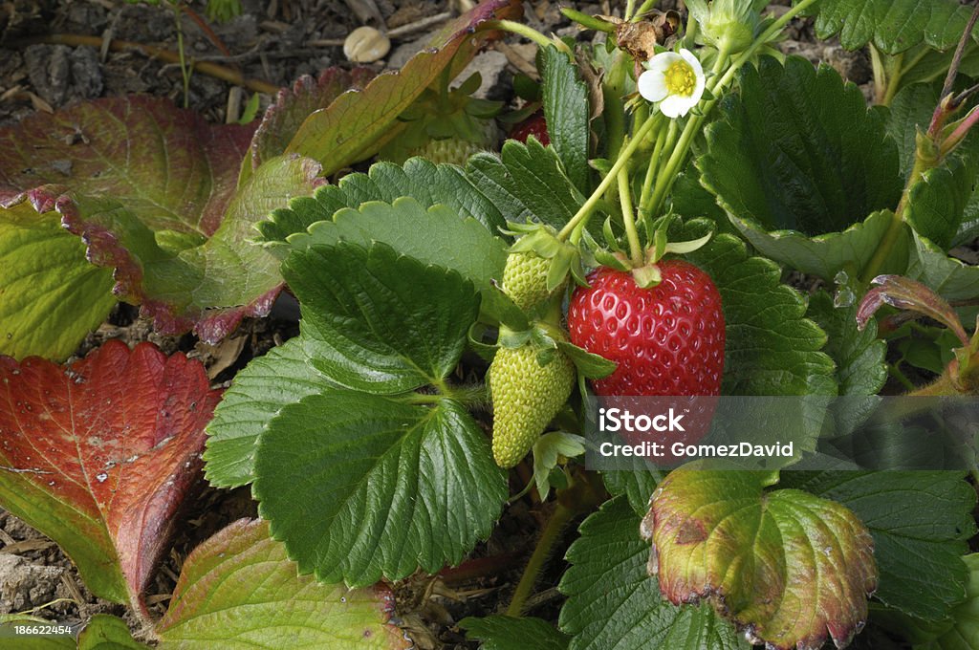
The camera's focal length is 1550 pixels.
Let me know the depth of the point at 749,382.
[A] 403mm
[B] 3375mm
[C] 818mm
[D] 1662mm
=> [A]
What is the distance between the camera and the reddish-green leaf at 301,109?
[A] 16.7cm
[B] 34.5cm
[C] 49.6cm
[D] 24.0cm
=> [C]
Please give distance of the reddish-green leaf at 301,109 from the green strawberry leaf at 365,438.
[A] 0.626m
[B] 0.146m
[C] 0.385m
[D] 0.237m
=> [B]
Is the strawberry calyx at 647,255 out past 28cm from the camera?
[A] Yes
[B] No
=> [A]
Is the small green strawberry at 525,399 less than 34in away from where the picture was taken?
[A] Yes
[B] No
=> [A]
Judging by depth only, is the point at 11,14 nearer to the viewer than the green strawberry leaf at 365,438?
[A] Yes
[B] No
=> [B]
